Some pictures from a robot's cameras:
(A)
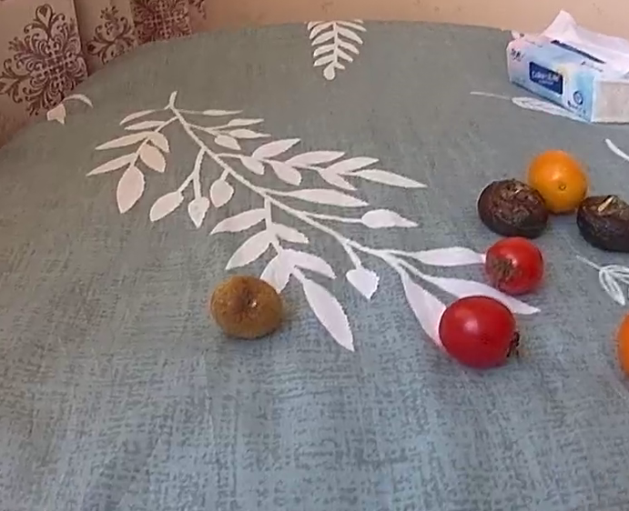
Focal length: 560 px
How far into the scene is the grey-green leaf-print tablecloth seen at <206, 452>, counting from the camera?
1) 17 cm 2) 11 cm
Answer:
1
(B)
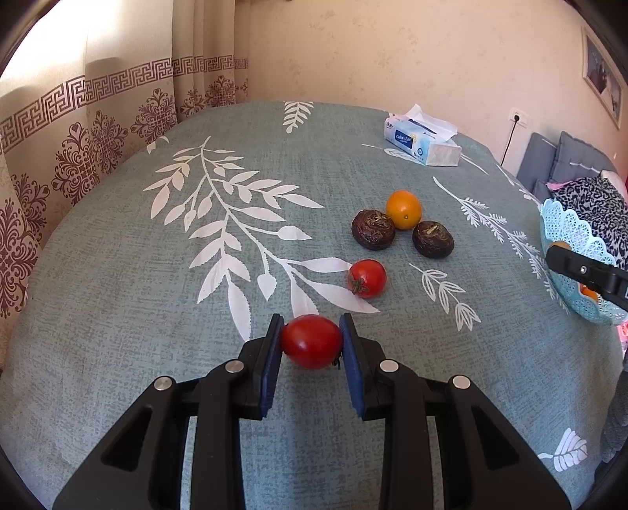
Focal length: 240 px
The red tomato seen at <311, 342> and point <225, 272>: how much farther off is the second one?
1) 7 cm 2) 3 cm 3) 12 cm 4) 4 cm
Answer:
1
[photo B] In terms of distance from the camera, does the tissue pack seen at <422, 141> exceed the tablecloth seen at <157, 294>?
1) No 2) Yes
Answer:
2
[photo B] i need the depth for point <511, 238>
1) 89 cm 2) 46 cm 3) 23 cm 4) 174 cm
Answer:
3
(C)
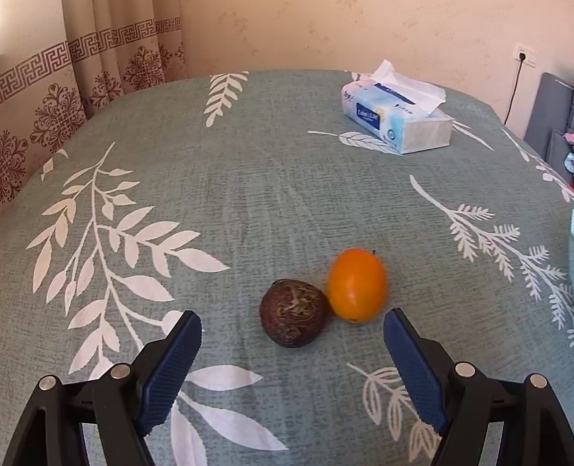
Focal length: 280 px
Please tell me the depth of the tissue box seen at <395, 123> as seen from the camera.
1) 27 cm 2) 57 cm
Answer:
1
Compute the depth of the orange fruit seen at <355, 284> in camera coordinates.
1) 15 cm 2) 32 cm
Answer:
1
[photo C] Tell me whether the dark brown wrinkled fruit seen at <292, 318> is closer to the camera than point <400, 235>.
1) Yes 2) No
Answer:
1
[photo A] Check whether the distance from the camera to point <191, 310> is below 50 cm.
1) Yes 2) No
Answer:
1
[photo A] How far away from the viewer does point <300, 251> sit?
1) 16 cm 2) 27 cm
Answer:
2
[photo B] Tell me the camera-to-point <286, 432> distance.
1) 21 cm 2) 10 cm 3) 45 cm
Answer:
2
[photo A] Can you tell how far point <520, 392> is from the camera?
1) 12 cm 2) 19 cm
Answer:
2
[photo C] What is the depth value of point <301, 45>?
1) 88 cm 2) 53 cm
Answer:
1
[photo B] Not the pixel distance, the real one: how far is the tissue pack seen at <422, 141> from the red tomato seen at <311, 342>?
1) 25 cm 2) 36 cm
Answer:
2
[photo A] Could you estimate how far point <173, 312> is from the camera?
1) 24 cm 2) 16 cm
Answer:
1
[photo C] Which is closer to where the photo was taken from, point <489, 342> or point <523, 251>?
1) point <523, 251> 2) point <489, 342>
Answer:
2
